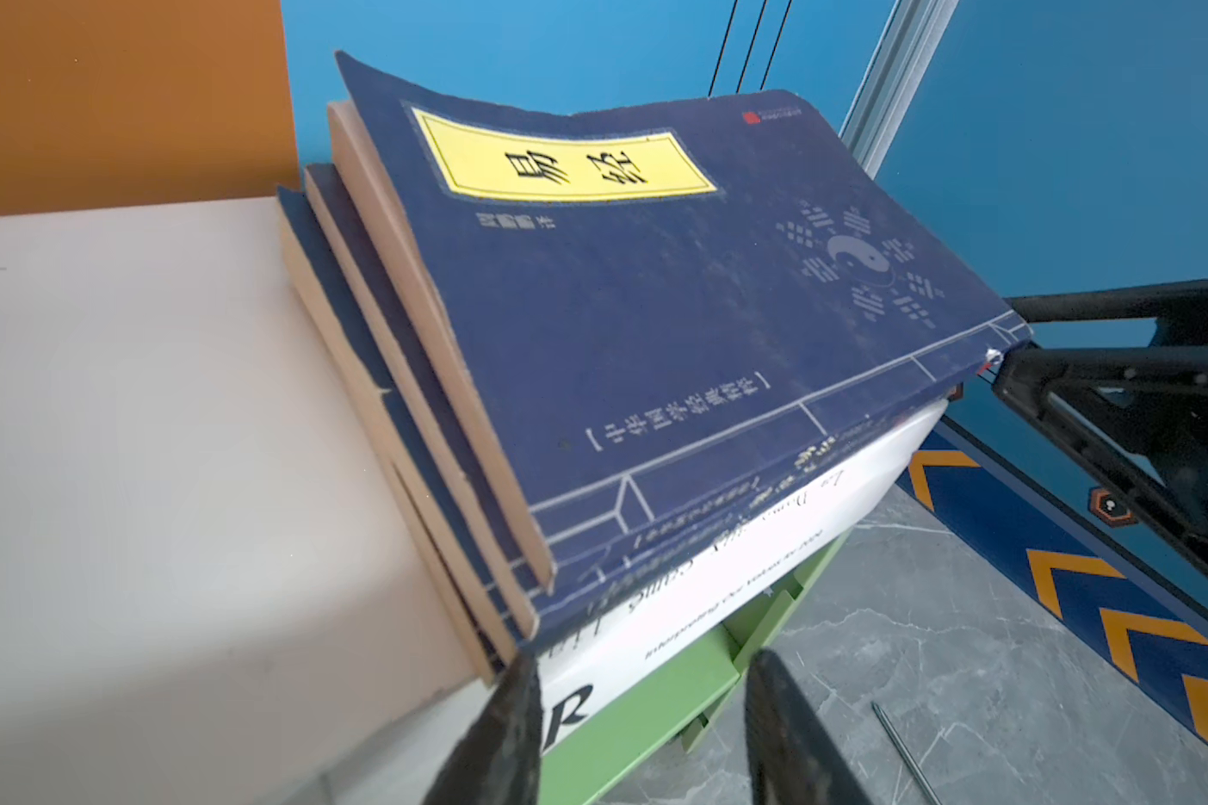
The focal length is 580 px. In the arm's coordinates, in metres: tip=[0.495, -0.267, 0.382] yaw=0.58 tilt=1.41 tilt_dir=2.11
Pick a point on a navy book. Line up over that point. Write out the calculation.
Navy book: at (687, 311)
Where the gripper would land: (616, 743)
Gap right in the image ≈ 0.007 m
Gap up in the image ≈ 0.078 m
Image right, in the arm's axes = (cos(yaw), sin(yaw)) = (cos(0.58), sin(0.58)) = (0.836, 0.548)
Image up, in the arm's axes = (-sin(yaw), cos(yaw)) = (-0.548, 0.836)
Move = gap right × image right + gap up × image up = 0.007 × (0.836, 0.548) + 0.078 × (-0.548, 0.836) = (-0.037, 0.069) m
Target = tip + move = (0.495, -0.267) + (-0.037, 0.069) = (0.458, -0.198) m
Distance to move = √((-0.037)² + 0.069²) = 0.078 m
Lined up already (within 0.02 m)? 0.078 ≥ 0.02, so no
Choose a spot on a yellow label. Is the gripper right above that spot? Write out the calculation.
Yellow label: at (492, 164)
Where the gripper would land: (616, 743)
Gap right in the image ≈ -0.048 m
Gap up in the image ≈ 0.103 m
Image right, in the arm's axes = (cos(yaw), sin(yaw)) = (cos(0.58), sin(0.58)) = (0.836, 0.548)
Image up, in the arm's axes = (-sin(yaw), cos(yaw)) = (-0.548, 0.836)
Move = gap right × image right + gap up × image up = -0.048 × (0.836, 0.548) + 0.103 × (-0.548, 0.836) = (-0.097, 0.060) m
Target = tip + move = (0.495, -0.267) + (-0.097, 0.060) = (0.398, -0.207) m
Distance to move = √((-0.097)² + 0.060²) = 0.114 m
Lined up (within 0.02 m)? 0.114 ≥ 0.02, so no
